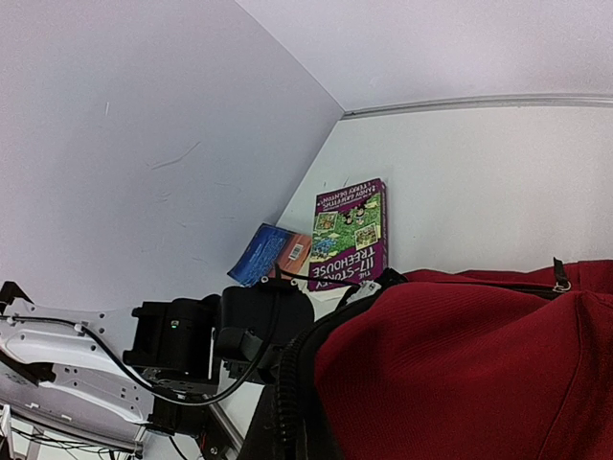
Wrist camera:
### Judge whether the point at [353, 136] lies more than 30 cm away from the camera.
yes

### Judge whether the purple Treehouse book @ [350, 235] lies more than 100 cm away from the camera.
no

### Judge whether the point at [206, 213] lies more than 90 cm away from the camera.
no

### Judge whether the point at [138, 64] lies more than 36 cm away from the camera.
yes

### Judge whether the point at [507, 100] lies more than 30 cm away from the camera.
yes

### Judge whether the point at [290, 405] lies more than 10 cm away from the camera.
no

